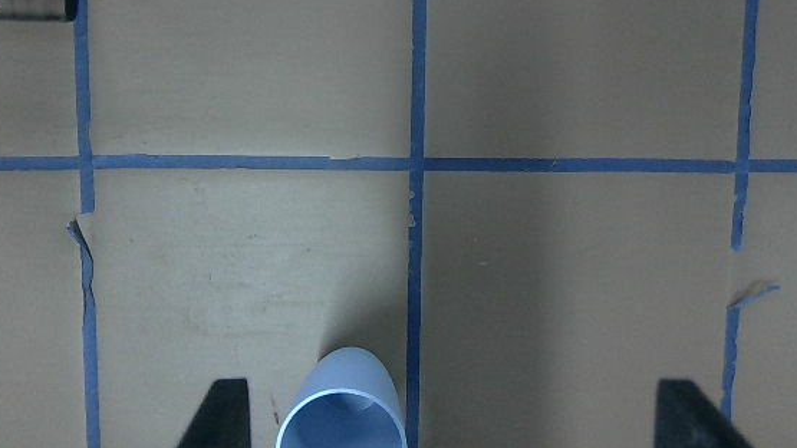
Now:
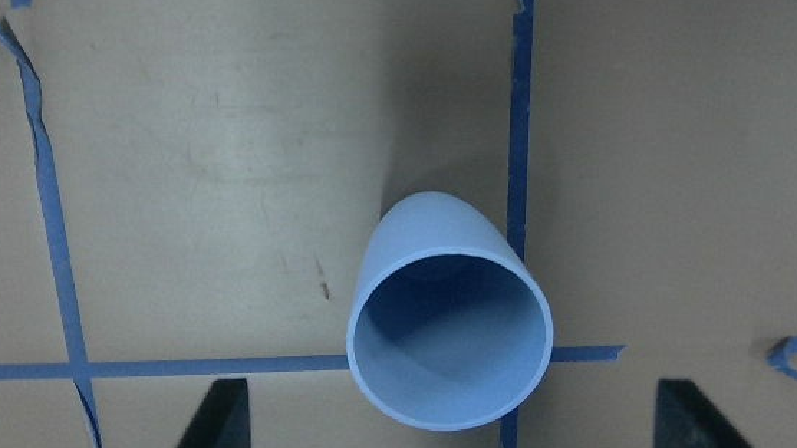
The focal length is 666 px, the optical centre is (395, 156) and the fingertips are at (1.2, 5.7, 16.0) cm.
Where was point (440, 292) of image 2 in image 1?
[347, 421]
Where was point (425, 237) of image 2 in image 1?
[335, 379]
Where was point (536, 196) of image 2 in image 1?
[426, 353]
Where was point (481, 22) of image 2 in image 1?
[387, 231]
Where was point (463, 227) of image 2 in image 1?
[362, 374]
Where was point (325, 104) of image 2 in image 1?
[282, 282]
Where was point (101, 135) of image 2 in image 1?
[130, 299]
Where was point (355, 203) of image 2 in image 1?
[299, 354]
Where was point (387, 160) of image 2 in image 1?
[322, 323]
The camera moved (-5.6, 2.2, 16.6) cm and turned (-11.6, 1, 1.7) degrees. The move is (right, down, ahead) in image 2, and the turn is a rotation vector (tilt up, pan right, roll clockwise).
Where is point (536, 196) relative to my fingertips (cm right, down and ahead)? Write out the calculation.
In image 1: (426, 353)
Lens distortion: small
Without the rotation = (426, 353) rotated by (11.6, -1, -1.7) degrees = (417, 212)
Parallax in x = 417 − 536 = -119 px
Pixels from centre = 417 − 395 = 22 px
Depth = (focal length × move right − pixels from centre × move ahead) / parallax = (666 × (-5.6) − 22 × 16.6) / (-119) = (-3729.6 − 365.2) / (-119) = -4094.8 / (-119) = 34.4 cm
Right of the camera = (x − centre x) × depth / focal length = (536 − 395) × 34.4 / 666 = 7.3 cm
Down from the camera = (y − centre y) × depth / focal length = (196 − 156) × 34.4 / 666 = 2.1 cm
Offset = (right, down, depth) − fingertips = (7.3, 2.1, 34.4) − (1.2, 5.7, 16.0) = (6.1, -3.6, 18.4) cm
Between the fingers? no
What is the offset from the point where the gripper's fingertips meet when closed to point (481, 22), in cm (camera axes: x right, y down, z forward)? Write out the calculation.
In image 1: (387, 231)
Lens distortion: small
Without the rotation = (387, 231) rotated by (11.6, -1, -1.7) degrees = (376, 96)
Parallax in x = 376 − 481 = -105 px
Pixels from centre = 376 − 395 = -19 px
Depth = (focal length × move right − pixels from centre × move ahead) / parallax = (666 × (-5.6) − (-19) × 16.6) / (-105) = (-3729.6 − (-315.4)) / (-105) = -3414.2 / (-105) = 32.5 cm
Right of the camera = (x − centre x) × depth / focal length = (481 − 395) × 32.5 / 666 = 4.2 cm
Down from the camera = (y − centre y) × depth / focal length = (22 − 156) × 32.5 / 666 = -6.5 cm
Offset = (right, down, depth) − fingertips = (4.2, -6.5, 32.5) − (1.2, 5.7, 16.0) = (3.0, -12.2, 16.5) cm
Between the fingers? no
